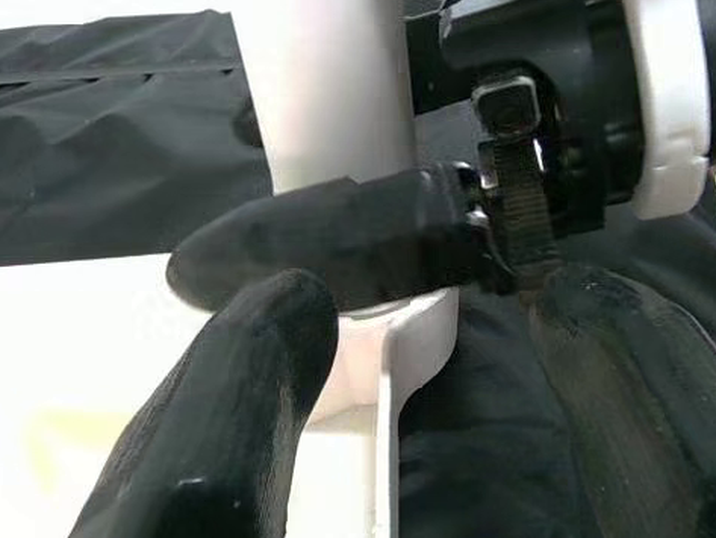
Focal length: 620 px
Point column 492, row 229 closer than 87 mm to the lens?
No.

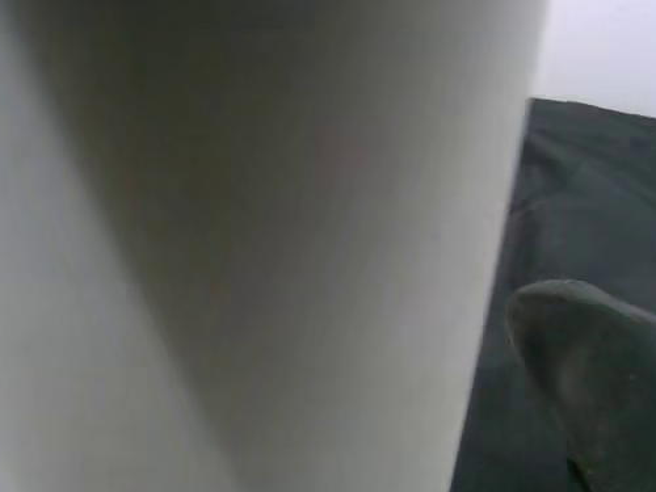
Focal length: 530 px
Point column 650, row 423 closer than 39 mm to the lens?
No.

